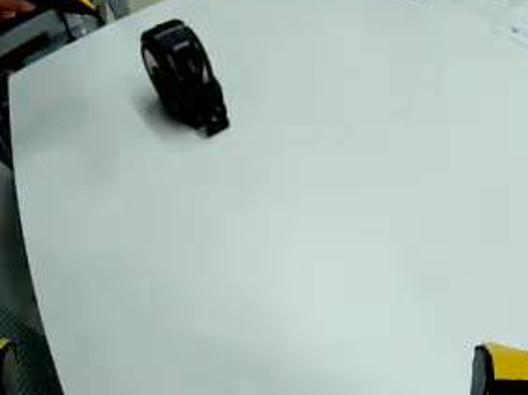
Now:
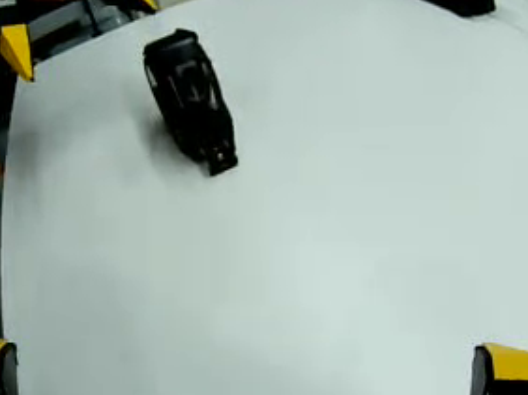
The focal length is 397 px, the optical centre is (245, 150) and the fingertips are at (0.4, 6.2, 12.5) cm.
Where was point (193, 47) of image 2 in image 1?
[186, 31]
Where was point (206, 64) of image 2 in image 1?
[198, 44]
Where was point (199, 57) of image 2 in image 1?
[191, 38]
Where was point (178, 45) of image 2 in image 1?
[172, 31]
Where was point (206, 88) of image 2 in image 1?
[200, 64]
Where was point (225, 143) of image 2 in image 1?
[217, 108]
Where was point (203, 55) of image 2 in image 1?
[194, 36]
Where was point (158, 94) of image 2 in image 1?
[155, 74]
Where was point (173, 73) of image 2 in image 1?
[171, 52]
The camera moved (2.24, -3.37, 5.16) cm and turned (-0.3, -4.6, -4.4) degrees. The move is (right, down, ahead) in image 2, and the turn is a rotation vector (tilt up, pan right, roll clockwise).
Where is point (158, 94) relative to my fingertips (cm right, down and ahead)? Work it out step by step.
Match in image 1: (155, 74)
Lens distortion: small
Corrected for the turn = (155, 74) rotated by (0.3, 4.6, 4.4) degrees = (194, 68)
Parallax in x = 194 - 158 = 36 px
Pixels from centre = 194 - 245 = -51 px
Depth = (focal length * move right - pixels from centre * move ahead) / parallax = (397 * 2.24 - (-51) * 5.16) / 36 = (889.28 - (-263.16)) / 36 = 1152.44 / 36 = 32.0 cm
Right of the camera: about -7.2 cm
Down from the camera: about -4.6 cm
From the fingertips = (right, down, depth) - fingertips = (-7.2, -4.6, 32.0) - (0.4, 6.2, 12.5) = (-7.6, -10.8, 19.5) cm
If I closed now, would that point be between the fingertips? no
